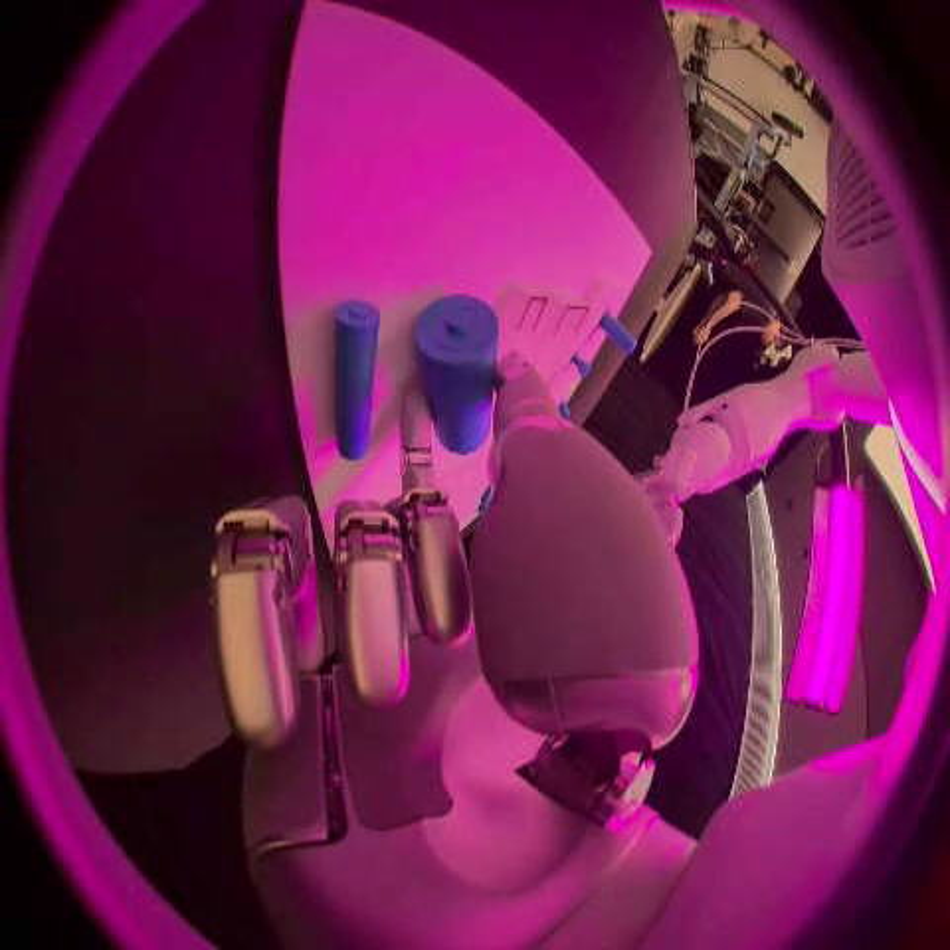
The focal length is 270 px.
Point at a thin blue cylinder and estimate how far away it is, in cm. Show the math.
Pixel: (357, 375)
Opposite edges: (356, 301), (356, 460)
Size in the image = 460 - 301 = 159 px
Real size ≈ 5.1 cm
Depth = focal length * real size / size in the image = 270 * 5.1 / 159 = 8.7 cm
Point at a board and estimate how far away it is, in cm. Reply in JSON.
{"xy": [396, 179], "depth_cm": 6.2}
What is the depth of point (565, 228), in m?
0.12
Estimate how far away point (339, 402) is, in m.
0.09
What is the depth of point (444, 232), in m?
0.09
